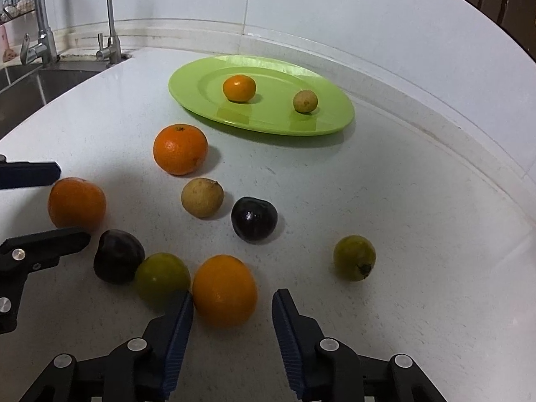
- Which one is closer to the lens, the green plate at pixel <195, 85> or the green fruit at pixel <353, 253>, in this image?
- The green fruit sits closer.
- Is the small orange fruit at pixel <225, 287> or is the small tan fruit at pixel <202, 196> the farther one from the camera?
- The small tan fruit lies farther out.
- Give the depth of the curved faucet at pixel <111, 53> relative to the camera. Roughly is fine.
- Roughly 0.35 metres from the viewpoint.
- Can you tell whether the small tan fruit at pixel <202, 196> is broader than 0.05 metres? Return a boolean.
- false
